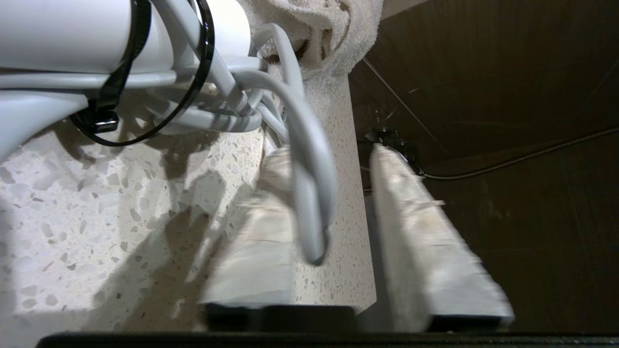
Input: which is nearer, the hair dryer located at (62, 43) or the speckled worktop located at (96, 217)
[A] the speckled worktop [B] the hair dryer
Output: B
Input: which is nearer, the surface at (594, 228) or the surface at (199, 36)
[A] the surface at (199, 36) [B] the surface at (594, 228)
Output: A
Input: which is nearer, the surface at (581, 41) or the surface at (323, 20)
[A] the surface at (323, 20) [B] the surface at (581, 41)
Output: A
Input: which is nearer, the surface at (591, 210) or the surface at (169, 153)
[A] the surface at (591, 210) [B] the surface at (169, 153)
Output: B
Input: what depth is the surface at (531, 139) at
[A] 0.904m [B] 0.591m
Output: A
Input: I'd like to know the distance between the hair dryer located at (62, 43) and the surface at (531, 139).
[A] 0.208m [B] 1.089m [C] 0.627m [D] 0.361m
Output: B
Input: How far apart are the speckled worktop located at (96, 217) and the surface at (581, 41) in real space, point to point?
[A] 0.291m [B] 0.556m [C] 1.063m
Output: B
Input: how far apart the surface at (323, 20) and the surface at (591, 210)
[A] 0.496m [B] 1.067m
Output: B
